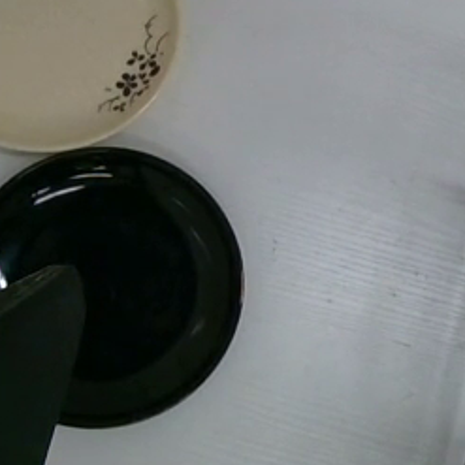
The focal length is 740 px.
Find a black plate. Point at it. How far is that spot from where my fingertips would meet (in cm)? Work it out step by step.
Where the fingertips would meet: at (294, 281), depth ~ 14.9 cm
Black plate: at (102, 287), depth ~ 40.2 cm
Ahead = object depth - fingertip depth = 40.2 - 14.9 = 25.3 cm
Right of the fingertips ~ -11.5 cm
Down from the fingertips ~ 3.1 cm
Total distance = sqrt(ahead**2 + right**2 + down**2) = sqrt(25.3**2 + (-11.5)**2 + 3.1**2) = 28.0 cm
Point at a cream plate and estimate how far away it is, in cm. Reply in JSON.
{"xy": [36, 21], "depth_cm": 41.8}
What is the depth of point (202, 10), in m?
0.444
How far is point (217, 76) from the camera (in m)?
0.440
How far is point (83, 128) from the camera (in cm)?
41.3
